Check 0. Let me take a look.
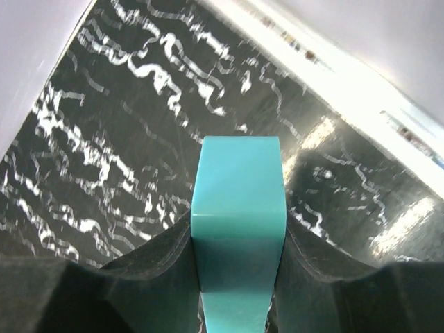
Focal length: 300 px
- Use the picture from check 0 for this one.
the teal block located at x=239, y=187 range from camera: 11 centimeters
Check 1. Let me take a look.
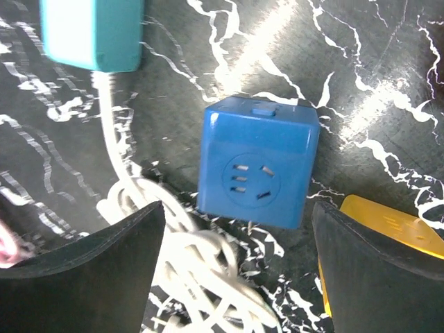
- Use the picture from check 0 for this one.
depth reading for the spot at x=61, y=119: 43 centimeters
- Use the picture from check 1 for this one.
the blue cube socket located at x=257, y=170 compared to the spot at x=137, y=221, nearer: the spot at x=137, y=221
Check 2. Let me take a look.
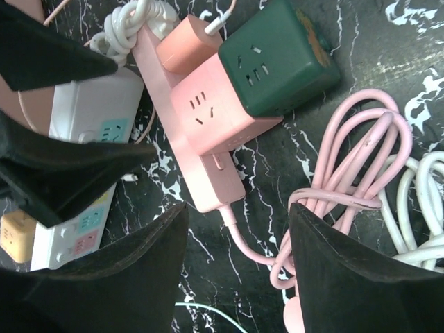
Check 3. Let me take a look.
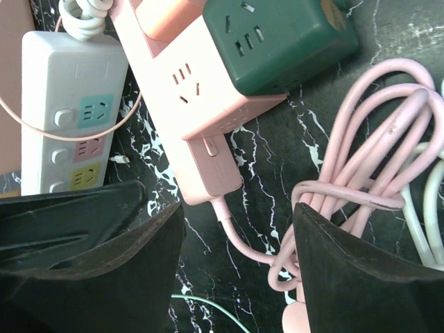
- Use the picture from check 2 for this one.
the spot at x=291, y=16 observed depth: 18 centimeters
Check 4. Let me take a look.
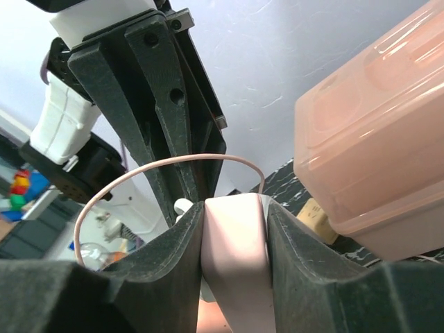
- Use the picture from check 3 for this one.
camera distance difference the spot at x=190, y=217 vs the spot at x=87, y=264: 23 centimeters
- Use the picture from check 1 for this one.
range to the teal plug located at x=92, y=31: 17 centimeters
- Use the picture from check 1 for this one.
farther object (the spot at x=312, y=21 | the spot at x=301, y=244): the spot at x=301, y=244
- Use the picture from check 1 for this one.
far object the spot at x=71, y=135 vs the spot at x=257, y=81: the spot at x=71, y=135
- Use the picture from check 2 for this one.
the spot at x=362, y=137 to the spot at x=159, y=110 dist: 17 centimeters
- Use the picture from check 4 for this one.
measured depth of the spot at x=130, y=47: 18 centimeters
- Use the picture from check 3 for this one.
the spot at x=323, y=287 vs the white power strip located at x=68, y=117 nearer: the spot at x=323, y=287
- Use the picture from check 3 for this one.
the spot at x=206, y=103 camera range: 18 centimeters
